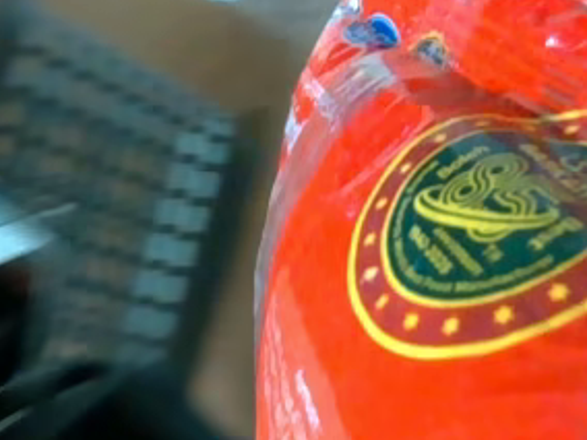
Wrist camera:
Relative to the camera, is point 187,25 nearer than point 75,323?
Answer: no
Depth estimate for point 96,327, please.
Answer: ~0.624m
point 1,432 vs point 143,193, which is further away
Answer: point 143,193
depth check: point 139,269 vs point 263,98, which is farther
Answer: point 263,98
What's the straight distance from point 96,327 over to point 139,269?
Answer: ~0.066m
